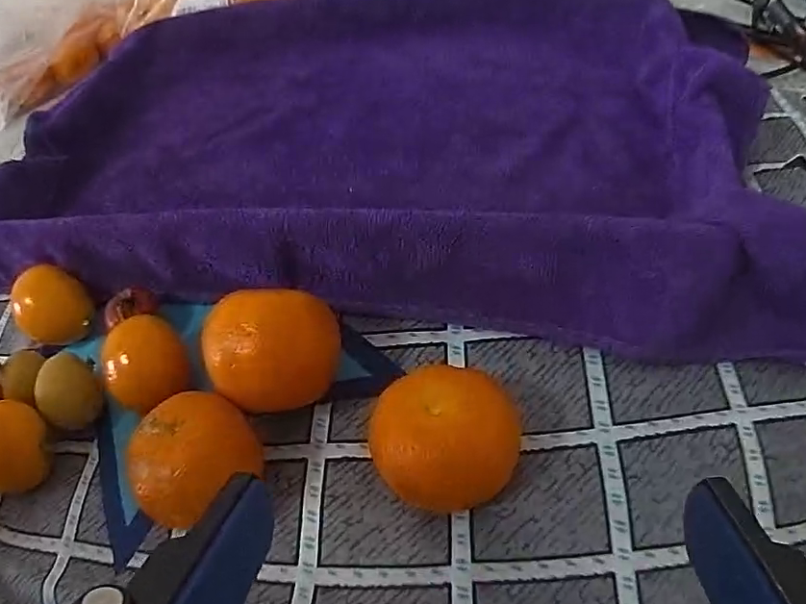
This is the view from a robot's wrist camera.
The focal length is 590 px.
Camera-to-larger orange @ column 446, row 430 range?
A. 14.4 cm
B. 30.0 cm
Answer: A
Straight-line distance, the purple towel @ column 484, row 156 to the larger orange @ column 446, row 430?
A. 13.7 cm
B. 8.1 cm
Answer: A
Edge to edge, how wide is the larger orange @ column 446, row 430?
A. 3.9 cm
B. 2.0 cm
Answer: A
